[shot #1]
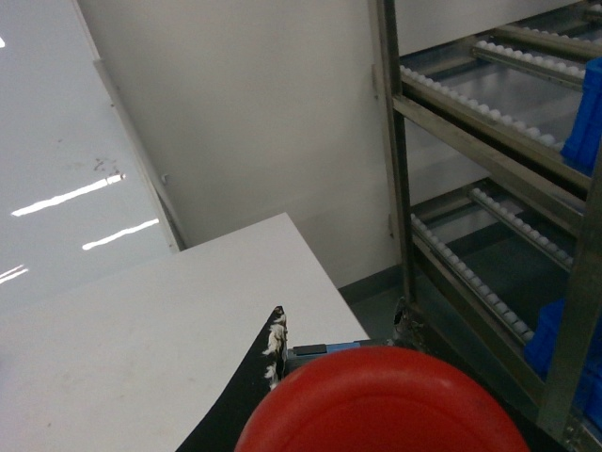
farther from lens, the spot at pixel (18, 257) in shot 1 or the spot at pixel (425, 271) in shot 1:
the spot at pixel (425, 271) in shot 1
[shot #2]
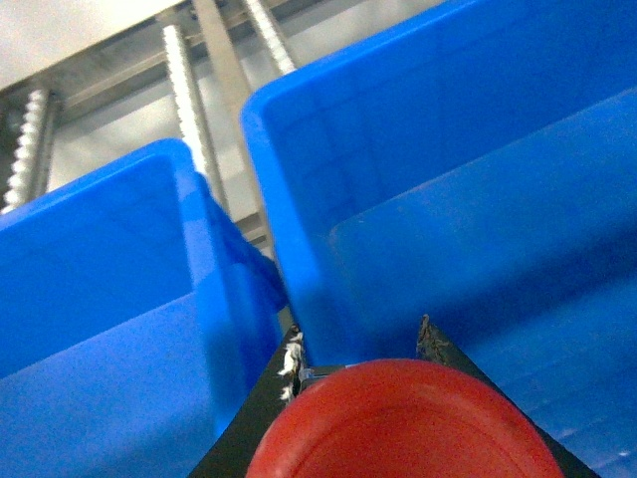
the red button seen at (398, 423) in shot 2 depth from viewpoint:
61 mm
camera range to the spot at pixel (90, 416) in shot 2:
362 mm
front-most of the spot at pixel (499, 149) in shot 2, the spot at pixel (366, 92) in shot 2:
the spot at pixel (366, 92) in shot 2
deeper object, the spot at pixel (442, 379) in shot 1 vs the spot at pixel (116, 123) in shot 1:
the spot at pixel (116, 123) in shot 1
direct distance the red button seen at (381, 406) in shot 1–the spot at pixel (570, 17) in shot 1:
1720 mm
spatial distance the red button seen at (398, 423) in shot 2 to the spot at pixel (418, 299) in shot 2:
280 mm
